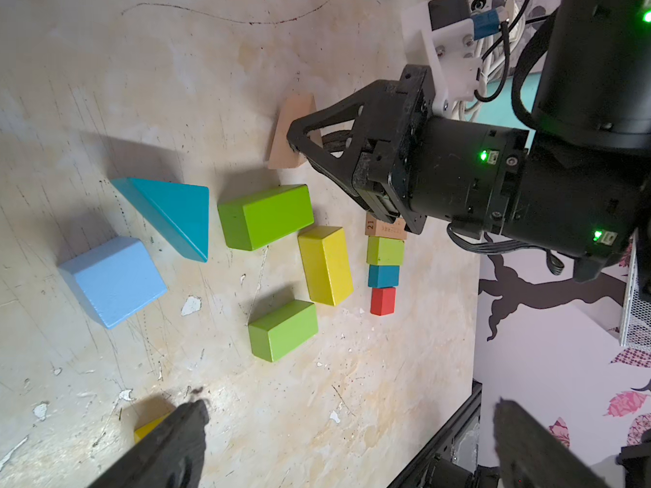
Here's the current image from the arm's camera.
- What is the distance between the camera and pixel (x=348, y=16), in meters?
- approx. 0.32 meters
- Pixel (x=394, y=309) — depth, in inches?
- approx. 17 inches
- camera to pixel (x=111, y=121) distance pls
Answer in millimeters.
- approx. 177 millimeters
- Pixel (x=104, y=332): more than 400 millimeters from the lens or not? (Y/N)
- N
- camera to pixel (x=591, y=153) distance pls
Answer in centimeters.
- approx. 14 centimeters
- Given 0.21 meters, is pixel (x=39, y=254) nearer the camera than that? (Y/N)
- Y
